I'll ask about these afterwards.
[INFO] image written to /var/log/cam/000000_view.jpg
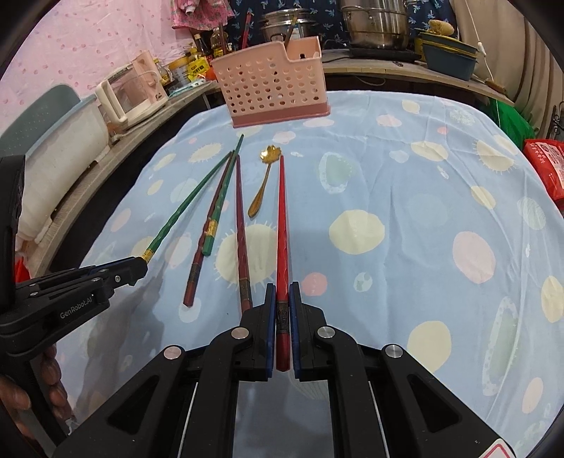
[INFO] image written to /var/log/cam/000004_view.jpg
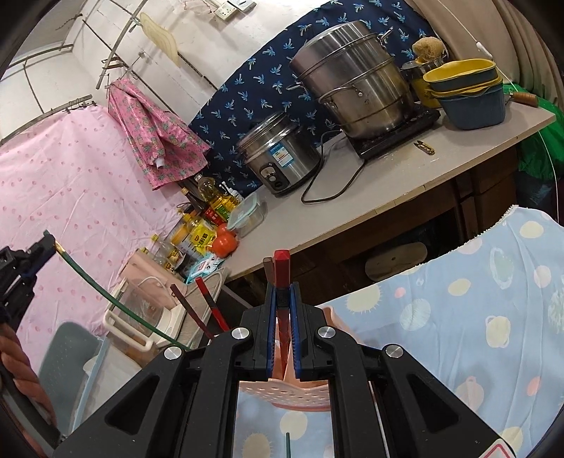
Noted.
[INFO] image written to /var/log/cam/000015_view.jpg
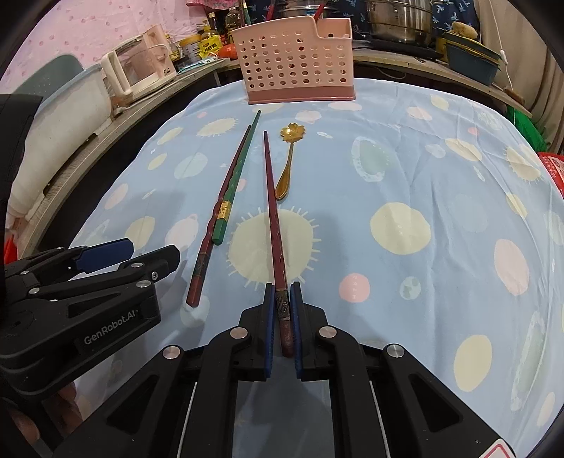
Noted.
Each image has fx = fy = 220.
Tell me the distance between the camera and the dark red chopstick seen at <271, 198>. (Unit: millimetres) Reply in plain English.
The dark red chopstick seen at <271, 198> sits about 174 mm away.
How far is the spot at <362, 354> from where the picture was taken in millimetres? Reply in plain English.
61 mm or so.
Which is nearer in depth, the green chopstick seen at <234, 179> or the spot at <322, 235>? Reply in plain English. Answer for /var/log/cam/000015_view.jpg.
That would be the spot at <322, 235>.
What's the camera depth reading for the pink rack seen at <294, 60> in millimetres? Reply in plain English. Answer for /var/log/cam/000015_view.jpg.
About 247 mm from the camera.
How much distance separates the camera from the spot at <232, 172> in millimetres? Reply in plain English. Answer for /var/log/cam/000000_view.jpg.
That's 271 mm.
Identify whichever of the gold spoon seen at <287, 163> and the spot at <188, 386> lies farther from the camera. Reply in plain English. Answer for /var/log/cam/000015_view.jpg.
That's the gold spoon seen at <287, 163>.
